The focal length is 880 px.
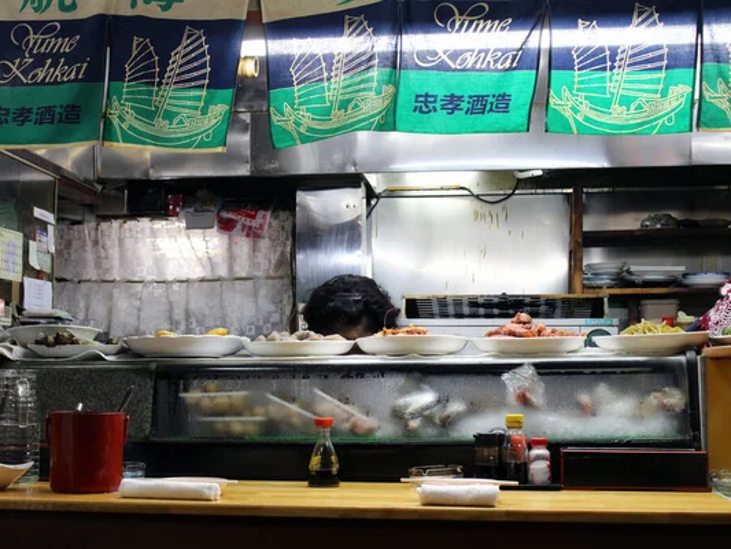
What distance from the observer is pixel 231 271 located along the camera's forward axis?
25.2 ft

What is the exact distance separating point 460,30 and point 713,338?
6.13 feet

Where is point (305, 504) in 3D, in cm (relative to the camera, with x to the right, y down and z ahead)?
(-19, 73, 277)

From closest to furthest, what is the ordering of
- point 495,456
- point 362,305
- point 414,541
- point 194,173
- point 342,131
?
point 414,541
point 495,456
point 342,131
point 362,305
point 194,173

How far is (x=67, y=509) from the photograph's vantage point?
9.52ft

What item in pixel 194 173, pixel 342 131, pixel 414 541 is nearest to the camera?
pixel 414 541

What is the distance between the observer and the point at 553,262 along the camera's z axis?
7.46 metres

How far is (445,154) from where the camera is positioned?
6789mm

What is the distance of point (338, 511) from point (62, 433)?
3.70 ft

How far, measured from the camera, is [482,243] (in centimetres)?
755

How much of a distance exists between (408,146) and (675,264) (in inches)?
104

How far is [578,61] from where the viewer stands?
4.17m

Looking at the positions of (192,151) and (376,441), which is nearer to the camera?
(376,441)

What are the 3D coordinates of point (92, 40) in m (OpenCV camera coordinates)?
(-1.37, -1.17, 4.38)

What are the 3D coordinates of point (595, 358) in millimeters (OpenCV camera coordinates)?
(893, 327, 3419)

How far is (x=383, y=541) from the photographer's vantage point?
275 cm

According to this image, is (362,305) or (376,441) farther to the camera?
(362,305)

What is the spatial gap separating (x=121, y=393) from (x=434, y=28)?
2252 mm

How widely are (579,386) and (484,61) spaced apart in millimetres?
1669

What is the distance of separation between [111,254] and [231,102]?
404 cm

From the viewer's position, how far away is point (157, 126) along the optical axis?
4252 mm

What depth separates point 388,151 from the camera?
685cm
